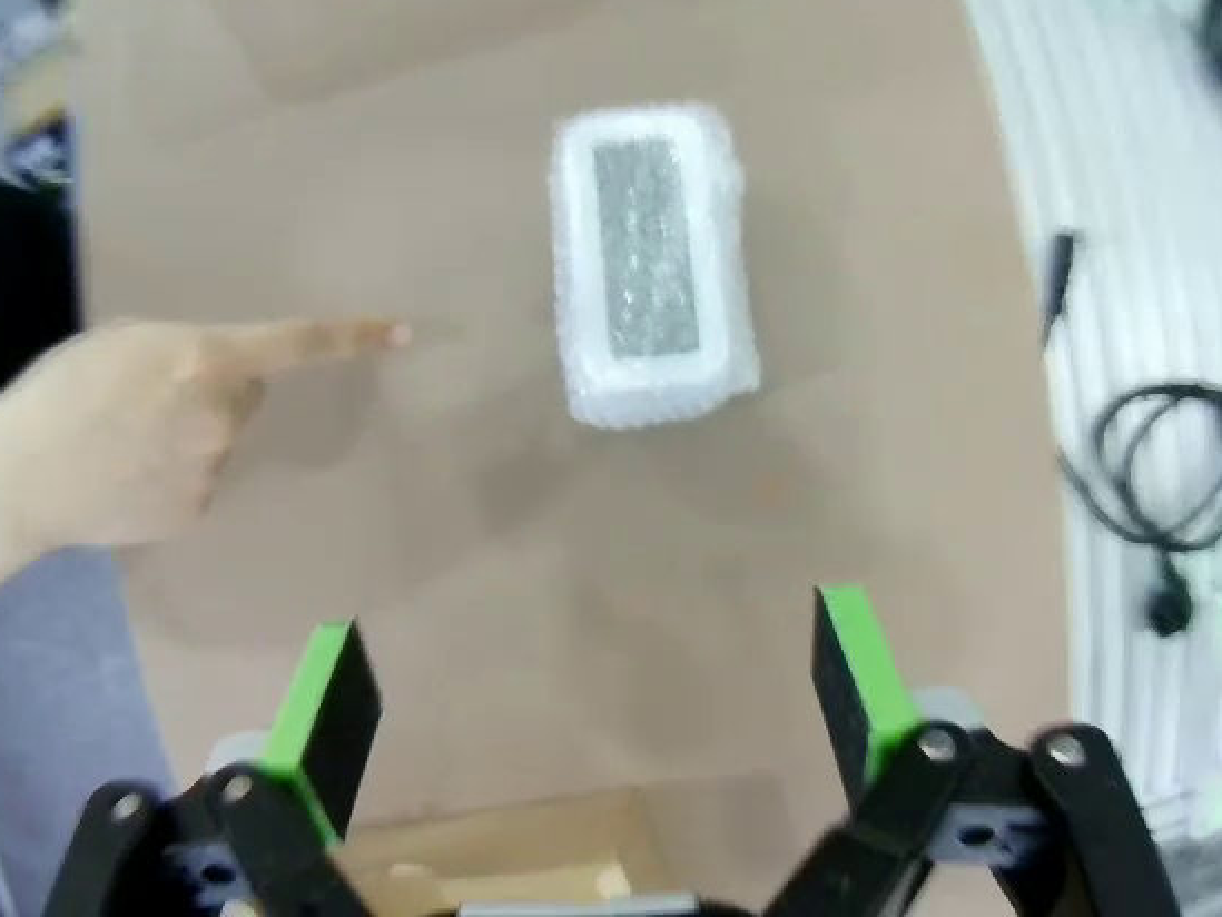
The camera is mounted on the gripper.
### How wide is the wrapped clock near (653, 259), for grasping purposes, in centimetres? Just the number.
8.7

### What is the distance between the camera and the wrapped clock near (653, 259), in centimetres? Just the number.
36.6

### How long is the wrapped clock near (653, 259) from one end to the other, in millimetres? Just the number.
153

